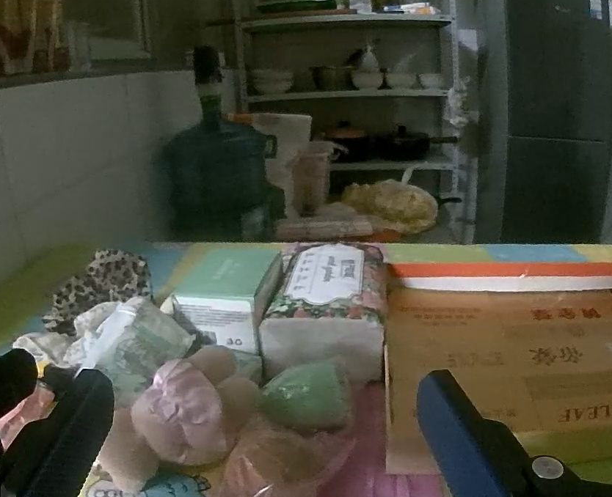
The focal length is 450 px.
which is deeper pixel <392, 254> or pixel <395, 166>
pixel <395, 166>

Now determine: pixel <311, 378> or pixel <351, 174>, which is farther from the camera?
pixel <351, 174>

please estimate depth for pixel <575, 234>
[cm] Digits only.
197

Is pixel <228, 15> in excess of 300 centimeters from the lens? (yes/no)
No

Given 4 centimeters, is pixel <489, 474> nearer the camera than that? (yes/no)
No

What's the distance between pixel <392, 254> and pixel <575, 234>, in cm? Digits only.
189

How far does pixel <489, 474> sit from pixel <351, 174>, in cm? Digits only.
212

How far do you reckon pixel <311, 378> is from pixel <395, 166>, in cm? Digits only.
191

